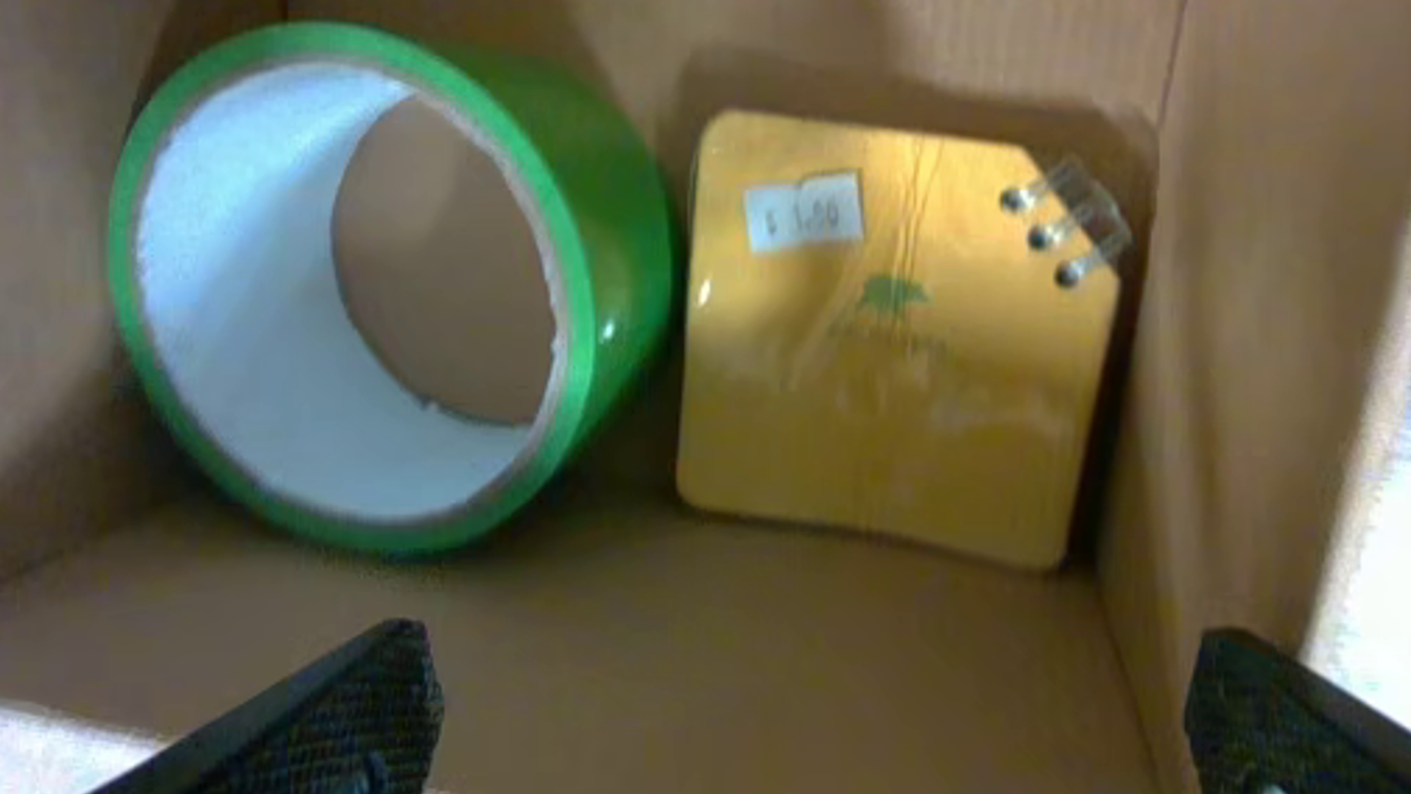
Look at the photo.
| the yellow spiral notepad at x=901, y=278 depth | 172 mm |
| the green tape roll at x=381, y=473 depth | 176 mm |
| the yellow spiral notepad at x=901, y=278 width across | 80 mm |
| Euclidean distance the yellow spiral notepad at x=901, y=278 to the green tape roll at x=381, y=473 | 108 mm |
